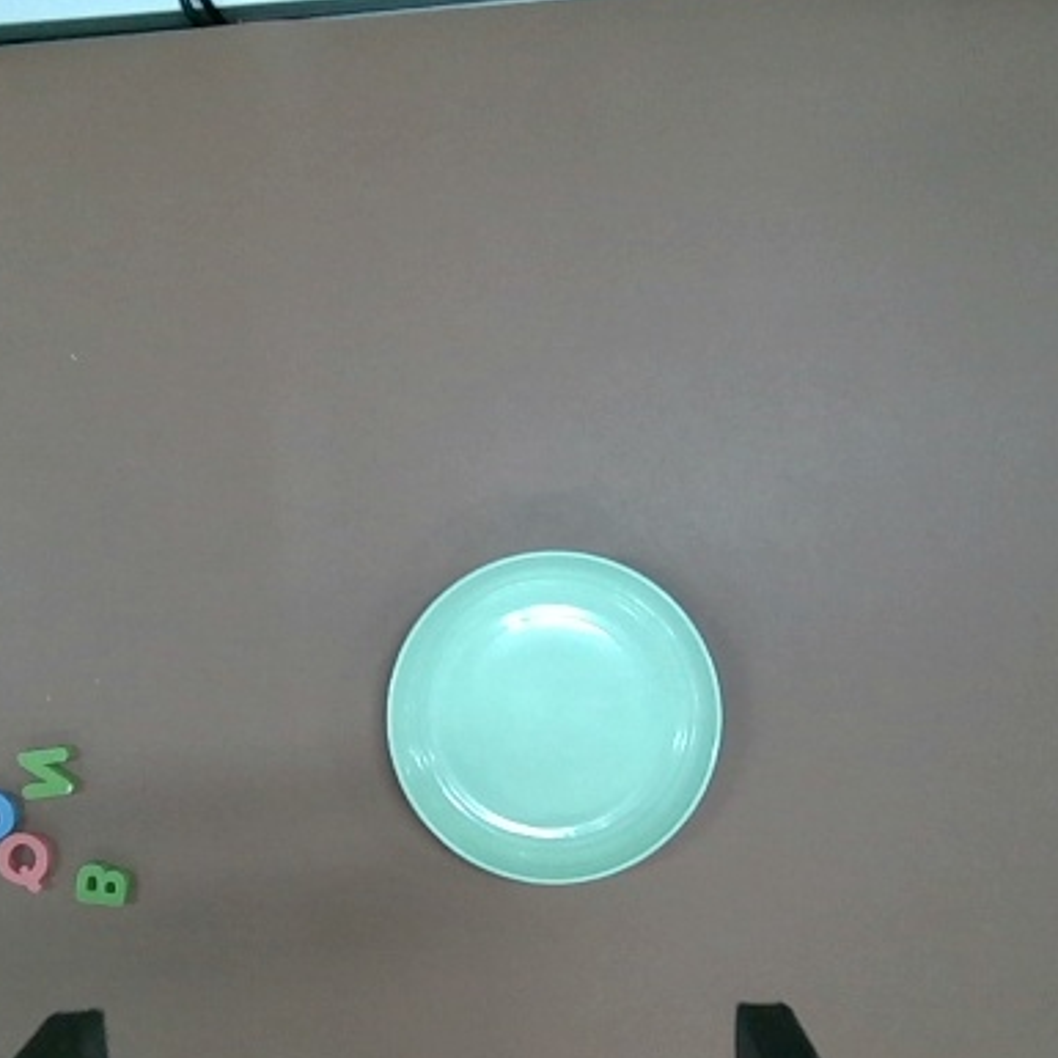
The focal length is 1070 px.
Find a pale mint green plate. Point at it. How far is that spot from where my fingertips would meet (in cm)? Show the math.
Where the fingertips would meet: pixel (422, 1026), depth ~ 16.4 cm
Pale mint green plate: pixel (556, 715), depth ~ 64.9 cm
Forward = object depth - fingertip depth = 64.9 - 16.4 = 48.5 cm
Right of the fingertips ~ 5.0 cm
Down from the fingertips ~ -1.3 cm
Straight-line distance = sqrt(forward**2 + right**2 + down**2) = sqrt(48.5**2 + 5.0**2 + (-1.3)**2) = 48.8 cm
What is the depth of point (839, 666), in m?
0.649
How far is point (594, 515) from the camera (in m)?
0.649
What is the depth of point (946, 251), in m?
0.639
